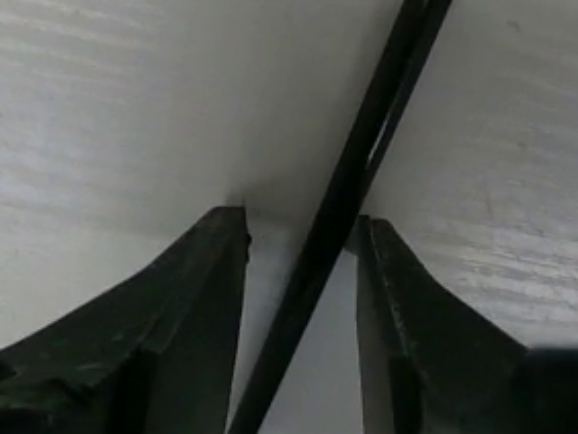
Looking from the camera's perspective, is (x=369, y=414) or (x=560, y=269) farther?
(x=560, y=269)

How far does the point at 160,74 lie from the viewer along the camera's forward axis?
0.140 m

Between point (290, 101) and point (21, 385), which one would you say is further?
point (290, 101)

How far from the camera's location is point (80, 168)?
0.488 ft

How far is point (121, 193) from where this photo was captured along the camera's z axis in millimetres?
151

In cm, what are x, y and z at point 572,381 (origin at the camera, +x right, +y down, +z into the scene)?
(1.2, 0.7, 3.5)

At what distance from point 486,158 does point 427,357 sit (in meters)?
0.073

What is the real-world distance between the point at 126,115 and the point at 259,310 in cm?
4.6

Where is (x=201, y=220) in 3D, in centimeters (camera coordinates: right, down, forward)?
(-1.5, 0.0, 14.1)

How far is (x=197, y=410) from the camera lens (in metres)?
0.117

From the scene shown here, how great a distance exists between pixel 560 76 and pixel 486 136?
0.017 meters

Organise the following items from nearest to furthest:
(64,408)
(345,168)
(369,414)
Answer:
(64,408) < (369,414) < (345,168)

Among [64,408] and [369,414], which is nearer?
[64,408]

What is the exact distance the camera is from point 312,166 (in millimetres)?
147

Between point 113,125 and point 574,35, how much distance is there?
8.3cm

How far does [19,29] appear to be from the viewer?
0.449 feet

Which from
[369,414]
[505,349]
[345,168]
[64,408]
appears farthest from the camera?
[345,168]

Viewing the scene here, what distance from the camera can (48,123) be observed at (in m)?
0.145

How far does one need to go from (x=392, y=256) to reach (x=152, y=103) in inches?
2.11

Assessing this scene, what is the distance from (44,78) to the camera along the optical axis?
0.462ft

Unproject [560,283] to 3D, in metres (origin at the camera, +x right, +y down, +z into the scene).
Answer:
(0.054, 0.013, 0.158)

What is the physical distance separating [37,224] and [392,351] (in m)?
0.090

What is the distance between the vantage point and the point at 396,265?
11.3cm
